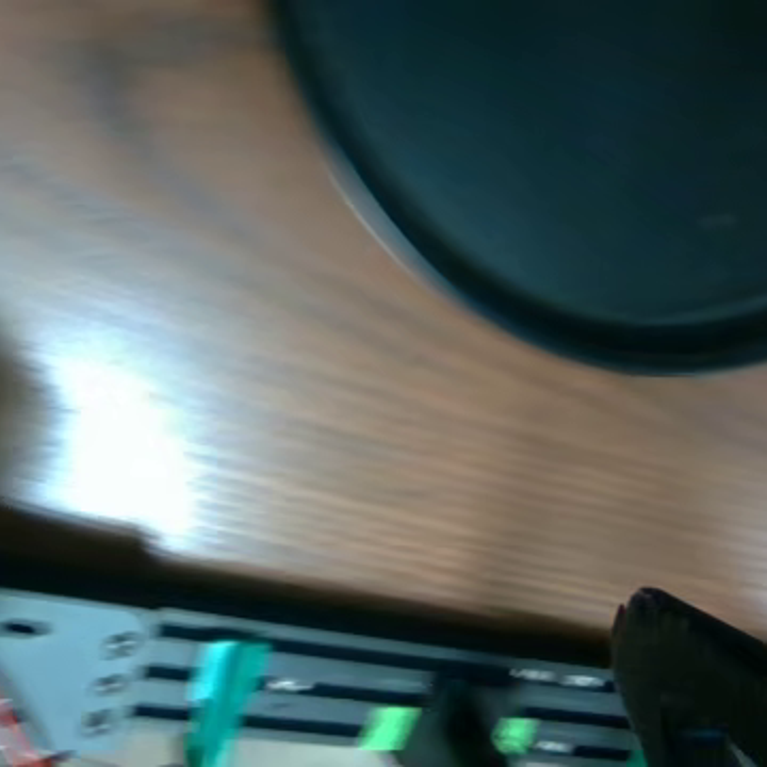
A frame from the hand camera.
can u tell if the pebbled round black tray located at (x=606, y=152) is left or right of gripper
Reply in plain English. Answer: From what I can see, right.
How far is the pebbled round black tray from me, looking through this camera? Reply in plain English. Answer: Its depth is about 246 mm.
